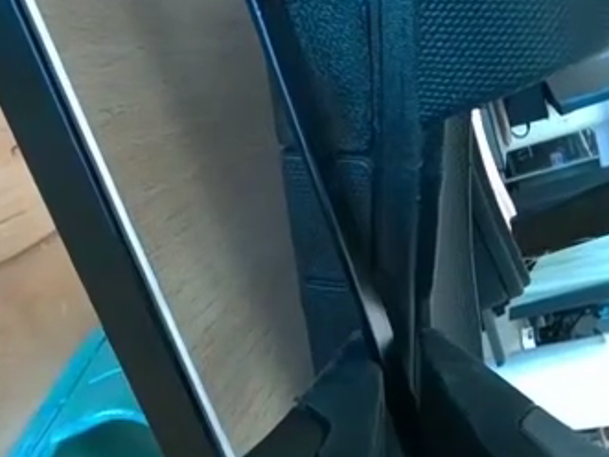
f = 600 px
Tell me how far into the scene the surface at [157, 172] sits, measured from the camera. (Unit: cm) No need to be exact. 12
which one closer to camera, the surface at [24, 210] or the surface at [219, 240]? surface at [219, 240]
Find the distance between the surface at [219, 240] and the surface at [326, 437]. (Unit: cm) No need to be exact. 8
